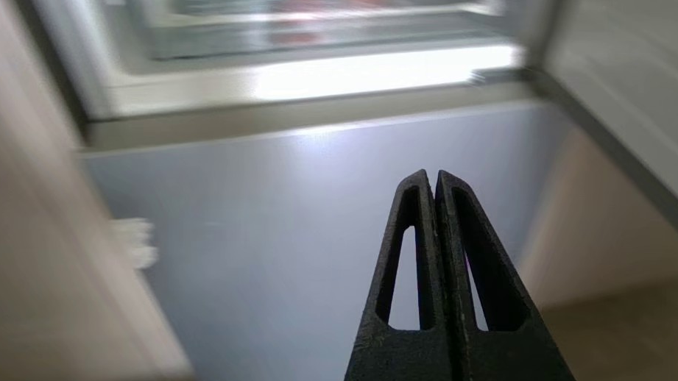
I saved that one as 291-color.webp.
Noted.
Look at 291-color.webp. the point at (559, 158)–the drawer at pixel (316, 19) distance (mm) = 387
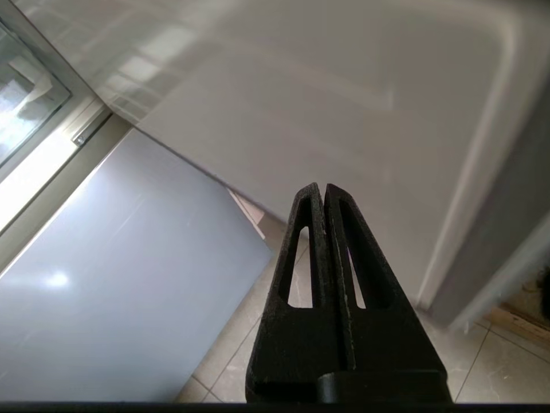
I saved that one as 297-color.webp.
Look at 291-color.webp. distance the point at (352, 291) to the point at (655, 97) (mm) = 525
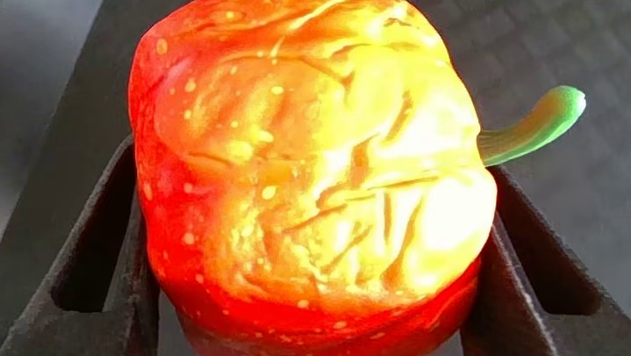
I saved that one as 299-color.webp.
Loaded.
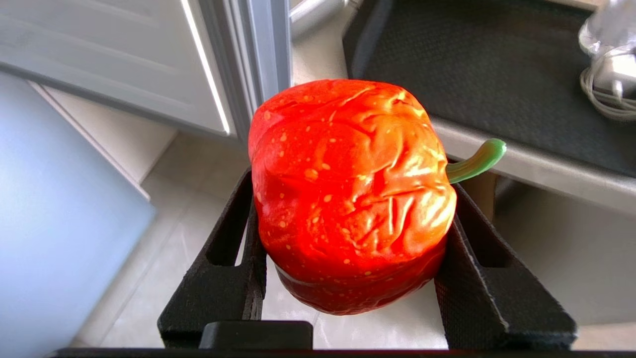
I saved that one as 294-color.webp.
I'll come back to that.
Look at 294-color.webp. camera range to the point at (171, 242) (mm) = 1147
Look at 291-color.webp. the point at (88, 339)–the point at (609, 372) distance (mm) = 1119
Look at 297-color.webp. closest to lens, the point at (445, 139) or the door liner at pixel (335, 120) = point at (445, 139)
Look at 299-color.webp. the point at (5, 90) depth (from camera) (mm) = 182
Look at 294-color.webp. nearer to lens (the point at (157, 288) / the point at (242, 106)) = point at (242, 106)
